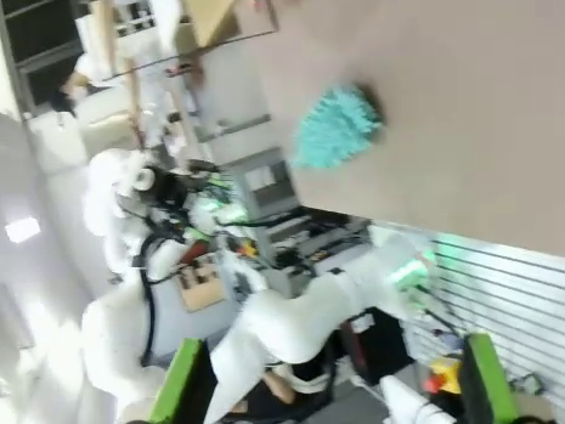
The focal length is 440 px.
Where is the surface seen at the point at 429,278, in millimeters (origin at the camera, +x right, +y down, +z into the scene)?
(320, 144, 912)

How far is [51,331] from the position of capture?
3.100 meters

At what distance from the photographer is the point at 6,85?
3565 mm

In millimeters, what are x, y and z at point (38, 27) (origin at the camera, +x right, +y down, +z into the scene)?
(-2472, -1865, 3674)

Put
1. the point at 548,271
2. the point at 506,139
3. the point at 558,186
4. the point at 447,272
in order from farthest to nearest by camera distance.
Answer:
1. the point at 447,272
2. the point at 548,271
3. the point at 506,139
4. the point at 558,186

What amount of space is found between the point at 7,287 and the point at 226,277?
1644mm

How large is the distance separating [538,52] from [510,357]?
0.633 metres

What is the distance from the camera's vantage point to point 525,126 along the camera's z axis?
39.8 cm

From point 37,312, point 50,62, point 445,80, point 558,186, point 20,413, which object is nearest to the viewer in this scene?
point 558,186

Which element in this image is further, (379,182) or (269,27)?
(269,27)

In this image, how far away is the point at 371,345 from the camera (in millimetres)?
2334

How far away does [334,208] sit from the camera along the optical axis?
3.014 ft

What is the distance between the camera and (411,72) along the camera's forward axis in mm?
534

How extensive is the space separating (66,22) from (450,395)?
14.830ft

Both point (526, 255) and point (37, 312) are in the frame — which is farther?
point (37, 312)

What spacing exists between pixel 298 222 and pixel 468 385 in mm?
2099

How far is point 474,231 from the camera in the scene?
21.08 inches

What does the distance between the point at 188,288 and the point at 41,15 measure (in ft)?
10.371

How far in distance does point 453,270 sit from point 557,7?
24.66 inches

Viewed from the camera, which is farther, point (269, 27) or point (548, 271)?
point (269, 27)

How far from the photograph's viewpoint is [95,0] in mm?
373

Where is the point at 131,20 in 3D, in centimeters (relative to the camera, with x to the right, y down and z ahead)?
(-177.4, -223.0, 458.2)

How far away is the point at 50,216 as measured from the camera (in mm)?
4061
